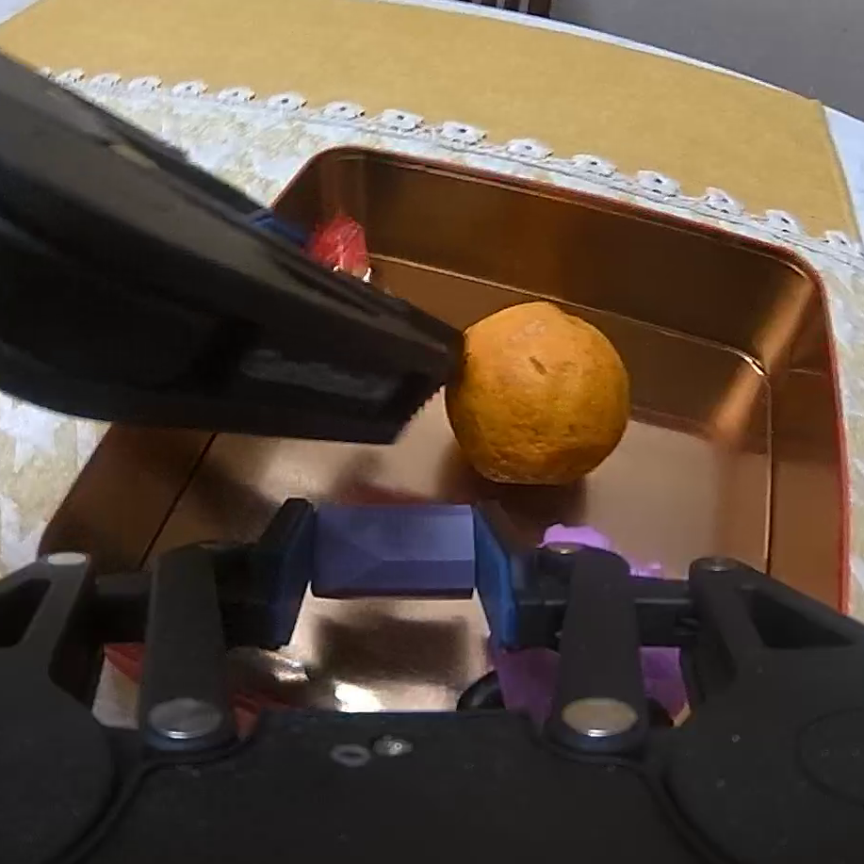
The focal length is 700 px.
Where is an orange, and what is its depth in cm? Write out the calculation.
Location: (538, 396)
Endpoints: (537, 301), (537, 483)
Size in pixels = 483 - 301 = 182 px
Actual size ≈ 5.1 cm
Depth = focal length * actual size / size in pixels = 700 * 5.1 / 182 = 19.6 cm
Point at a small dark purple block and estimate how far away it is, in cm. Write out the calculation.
Location: (370, 549)
Endpoints: (393, 506), (393, 595)
Size in pixels = 595 - 506 = 89 px
Actual size ≈ 1.7 cm
Depth = focal length * actual size / size in pixels = 700 * 1.7 / 89 = 13.4 cm
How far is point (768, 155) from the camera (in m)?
0.36
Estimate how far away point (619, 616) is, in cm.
7.7
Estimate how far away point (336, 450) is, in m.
0.23
